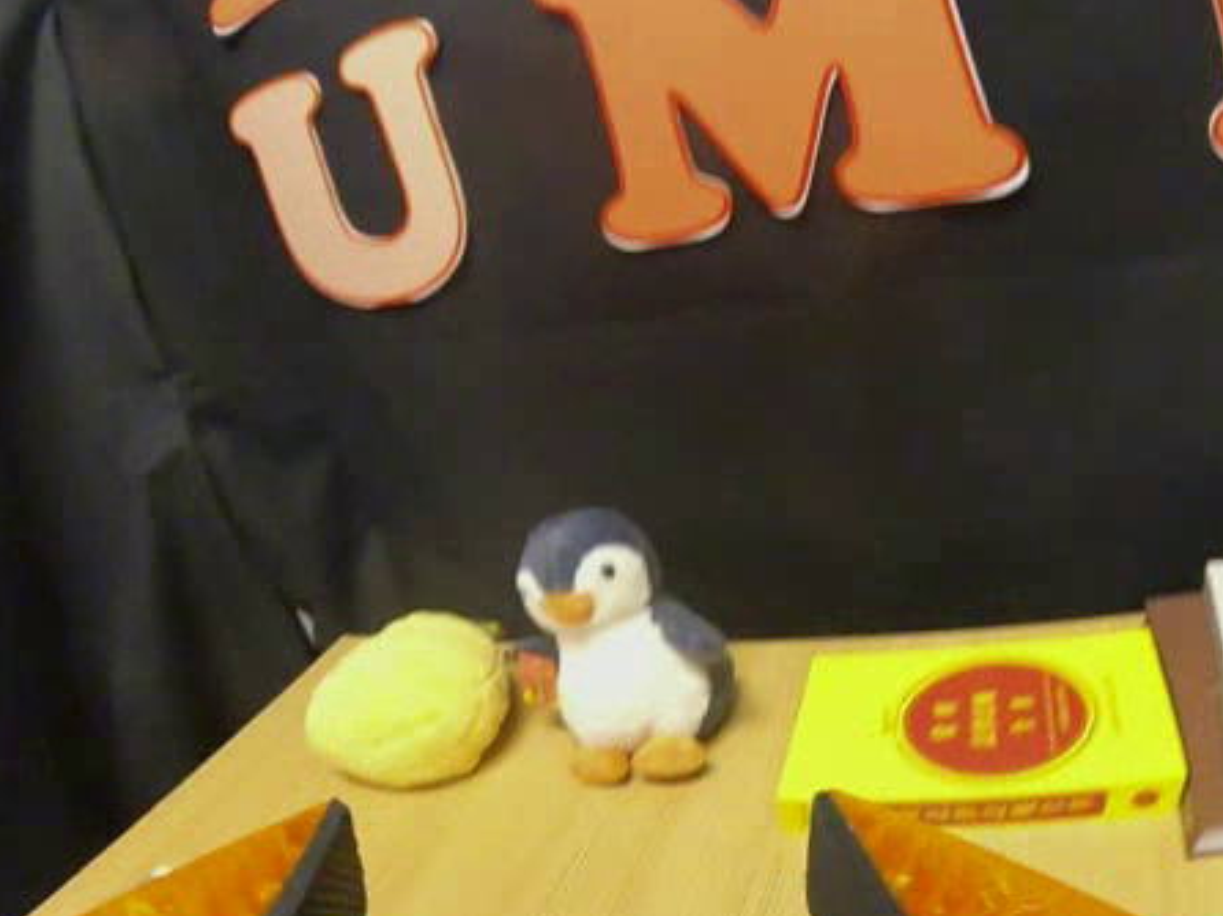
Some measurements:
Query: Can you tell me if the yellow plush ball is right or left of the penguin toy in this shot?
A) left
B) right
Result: A) left
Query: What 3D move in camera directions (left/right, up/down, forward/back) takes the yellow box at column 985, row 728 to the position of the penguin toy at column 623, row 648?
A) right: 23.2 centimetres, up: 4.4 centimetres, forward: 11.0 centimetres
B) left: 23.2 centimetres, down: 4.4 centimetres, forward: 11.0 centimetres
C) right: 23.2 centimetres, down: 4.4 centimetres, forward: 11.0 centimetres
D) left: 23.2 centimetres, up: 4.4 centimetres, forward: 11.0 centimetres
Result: D) left: 23.2 centimetres, up: 4.4 centimetres, forward: 11.0 centimetres
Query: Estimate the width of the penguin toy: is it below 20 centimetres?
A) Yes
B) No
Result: A) Yes
